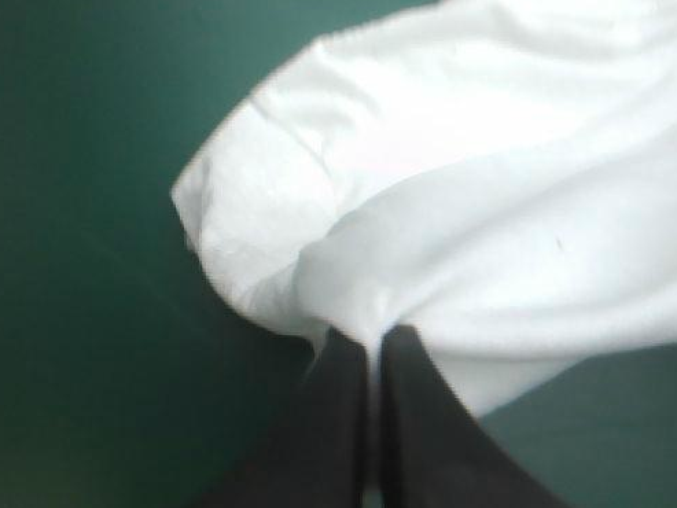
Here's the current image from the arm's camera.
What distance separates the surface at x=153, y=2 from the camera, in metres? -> 0.339 metres
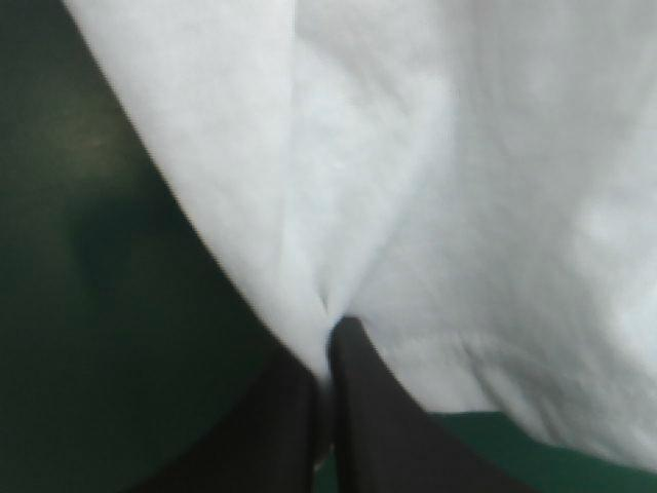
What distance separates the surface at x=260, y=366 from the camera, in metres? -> 0.123 metres
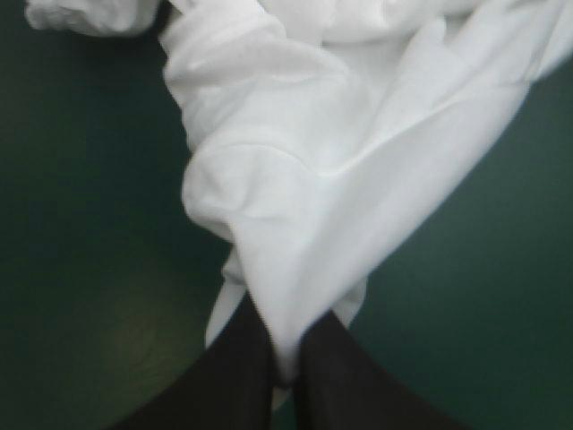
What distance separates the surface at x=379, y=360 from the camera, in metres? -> 0.254 metres
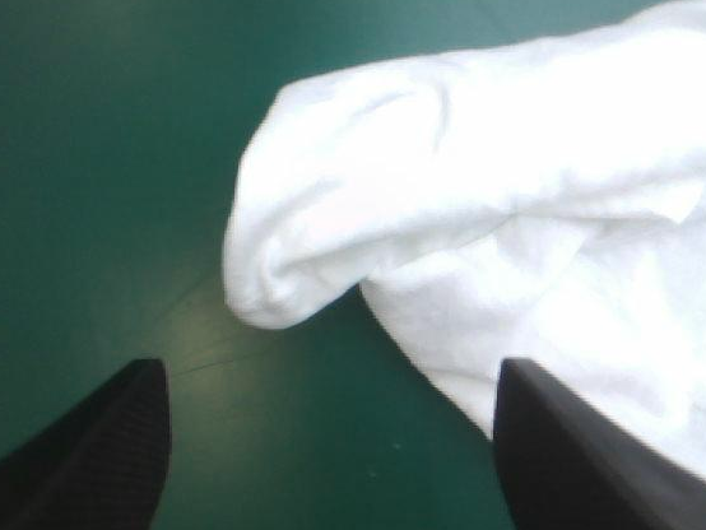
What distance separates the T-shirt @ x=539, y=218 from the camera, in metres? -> 0.184 metres
